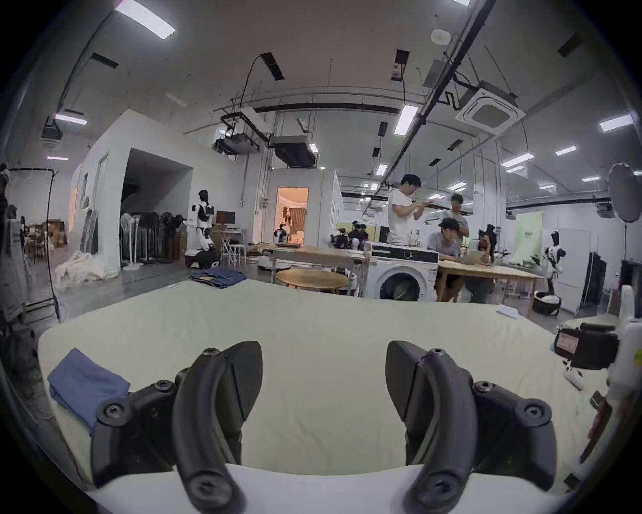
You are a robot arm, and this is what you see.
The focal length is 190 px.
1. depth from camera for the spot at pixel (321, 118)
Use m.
5.75 m
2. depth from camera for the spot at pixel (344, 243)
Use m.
2.83 m
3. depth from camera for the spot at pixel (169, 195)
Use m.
3.94 m
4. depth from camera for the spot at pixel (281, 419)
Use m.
0.25 m
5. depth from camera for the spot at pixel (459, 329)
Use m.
0.61 m
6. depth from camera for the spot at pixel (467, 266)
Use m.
1.50 m
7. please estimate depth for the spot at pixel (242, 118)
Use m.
3.49 m
